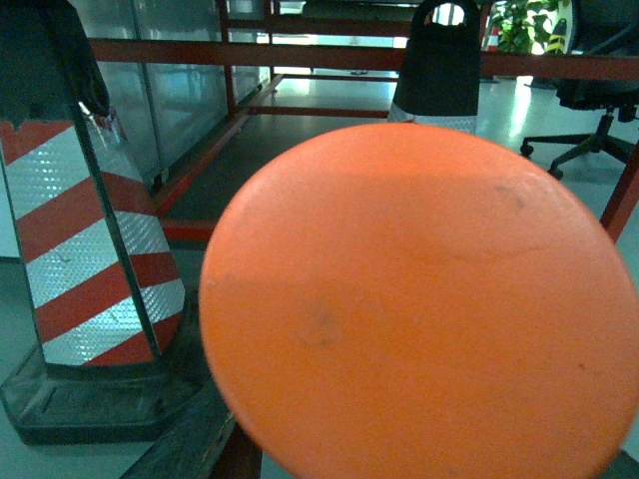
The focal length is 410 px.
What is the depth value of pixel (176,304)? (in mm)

Approximately 769 mm.

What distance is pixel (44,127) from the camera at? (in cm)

About 51.5 cm.

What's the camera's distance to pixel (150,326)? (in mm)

The depth is 664 mm.

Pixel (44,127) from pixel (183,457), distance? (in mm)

roughly 594 mm

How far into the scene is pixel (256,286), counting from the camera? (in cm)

Somewhere near 7.4 cm.

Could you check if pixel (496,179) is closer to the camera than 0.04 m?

no

